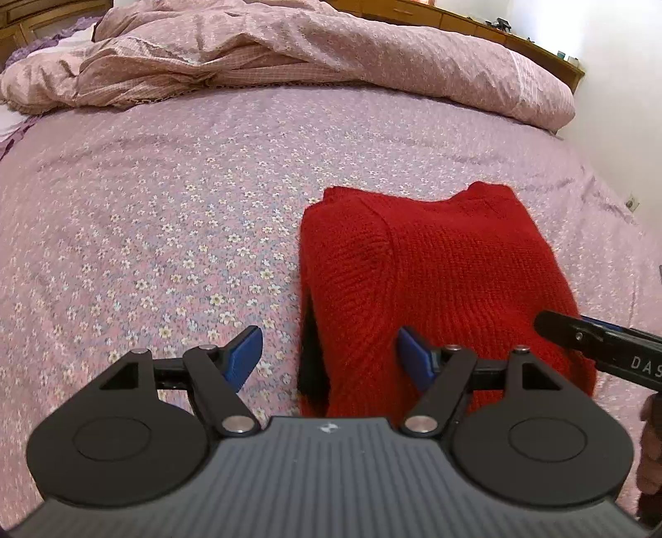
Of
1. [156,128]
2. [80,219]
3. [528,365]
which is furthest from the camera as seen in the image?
[156,128]

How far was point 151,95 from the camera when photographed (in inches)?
19.14

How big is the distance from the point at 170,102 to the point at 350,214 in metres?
0.52

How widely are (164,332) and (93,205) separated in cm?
20.8

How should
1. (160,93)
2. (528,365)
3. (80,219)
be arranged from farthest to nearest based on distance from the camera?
(160,93), (80,219), (528,365)

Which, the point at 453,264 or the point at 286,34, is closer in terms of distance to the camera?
the point at 453,264

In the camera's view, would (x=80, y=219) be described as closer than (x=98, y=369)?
No

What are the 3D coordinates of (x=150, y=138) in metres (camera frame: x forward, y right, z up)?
(0.384, -0.270, 0.184)

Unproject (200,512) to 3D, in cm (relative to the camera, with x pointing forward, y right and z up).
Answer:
(3.4, -2.1, -4.0)

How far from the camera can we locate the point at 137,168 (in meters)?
0.34

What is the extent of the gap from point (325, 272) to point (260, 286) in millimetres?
88

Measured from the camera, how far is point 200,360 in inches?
3.41

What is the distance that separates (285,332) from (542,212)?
406 mm

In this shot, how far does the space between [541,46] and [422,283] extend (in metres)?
2.64

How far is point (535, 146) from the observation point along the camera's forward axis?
1.936 ft

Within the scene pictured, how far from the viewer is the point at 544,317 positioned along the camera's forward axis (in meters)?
0.16

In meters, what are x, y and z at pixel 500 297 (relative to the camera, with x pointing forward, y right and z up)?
(0.172, 0.106, -0.023)

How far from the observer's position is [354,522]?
0.04 meters

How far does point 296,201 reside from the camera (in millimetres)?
327

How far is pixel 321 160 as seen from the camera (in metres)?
0.39

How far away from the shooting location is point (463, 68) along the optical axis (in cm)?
59.1

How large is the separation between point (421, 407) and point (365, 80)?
2.301ft
